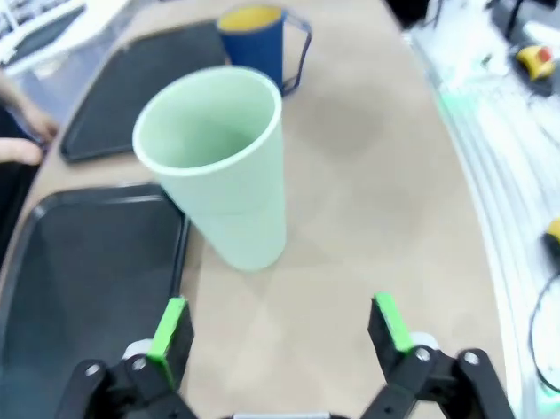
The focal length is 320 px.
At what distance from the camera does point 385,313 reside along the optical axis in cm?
11.5

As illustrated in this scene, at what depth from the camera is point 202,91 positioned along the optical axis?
0.205m

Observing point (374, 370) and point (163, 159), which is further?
point (374, 370)

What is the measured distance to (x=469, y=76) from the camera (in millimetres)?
605

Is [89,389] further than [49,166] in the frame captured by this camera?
No

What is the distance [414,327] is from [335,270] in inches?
3.48

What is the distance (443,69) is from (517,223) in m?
0.398

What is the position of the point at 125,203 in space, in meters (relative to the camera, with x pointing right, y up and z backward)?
(-0.183, 0.008, -0.351)

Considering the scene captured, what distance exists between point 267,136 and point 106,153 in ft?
1.103

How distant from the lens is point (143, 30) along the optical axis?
61.8 centimetres

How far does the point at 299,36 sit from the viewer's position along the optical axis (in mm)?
501

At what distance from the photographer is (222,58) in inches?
18.92

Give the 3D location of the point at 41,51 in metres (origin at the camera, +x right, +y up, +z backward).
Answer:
(-0.768, 0.514, -0.737)

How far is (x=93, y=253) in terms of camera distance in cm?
31.8

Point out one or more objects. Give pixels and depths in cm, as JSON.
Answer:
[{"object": "blue mug", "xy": [255, 42], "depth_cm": 32.0}, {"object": "pale green tumbler", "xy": [218, 166], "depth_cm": 15.1}, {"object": "table", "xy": [371, 191], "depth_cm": 32.6}]

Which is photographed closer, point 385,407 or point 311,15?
point 385,407

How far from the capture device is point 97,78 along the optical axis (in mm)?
509

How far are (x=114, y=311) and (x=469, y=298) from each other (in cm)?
34.3
